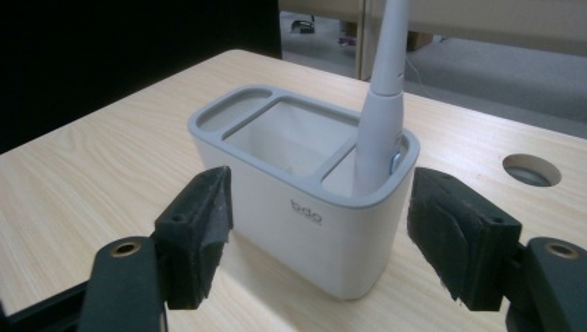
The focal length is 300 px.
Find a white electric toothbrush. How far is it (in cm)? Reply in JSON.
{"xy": [382, 114], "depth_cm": 14.6}
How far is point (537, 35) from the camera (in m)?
1.123
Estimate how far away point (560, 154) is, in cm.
31.2
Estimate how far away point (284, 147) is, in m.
0.263
